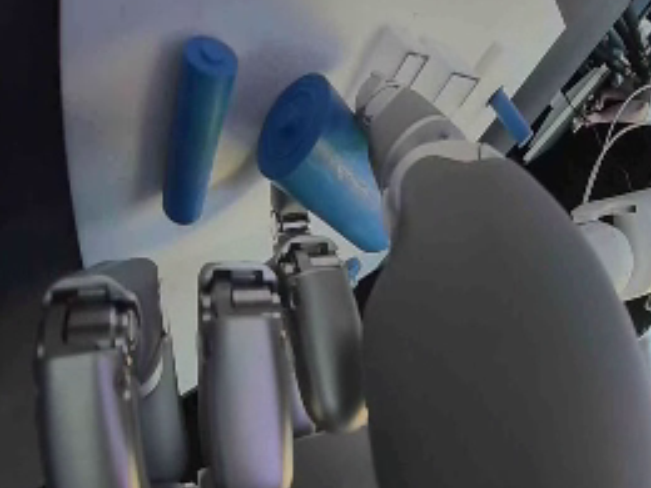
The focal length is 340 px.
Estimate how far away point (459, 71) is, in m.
0.151
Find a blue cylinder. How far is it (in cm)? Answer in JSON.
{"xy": [209, 66], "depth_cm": 7.0}
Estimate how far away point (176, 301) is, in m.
0.159
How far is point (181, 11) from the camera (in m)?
0.066
